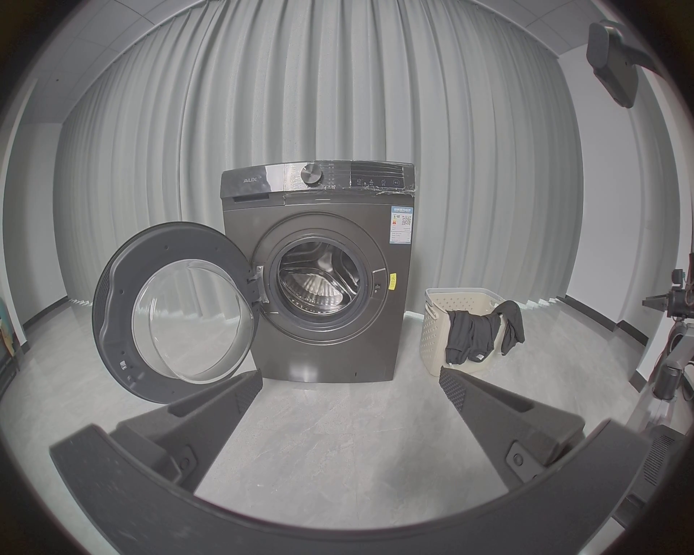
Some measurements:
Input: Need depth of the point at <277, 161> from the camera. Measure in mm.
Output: 931
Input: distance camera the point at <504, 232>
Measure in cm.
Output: 109.3
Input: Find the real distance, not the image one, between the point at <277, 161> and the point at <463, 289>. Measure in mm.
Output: 1236
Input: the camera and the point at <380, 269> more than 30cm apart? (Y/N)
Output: Y.
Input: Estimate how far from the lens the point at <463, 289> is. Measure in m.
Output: 0.879
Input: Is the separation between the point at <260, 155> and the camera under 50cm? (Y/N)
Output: N.
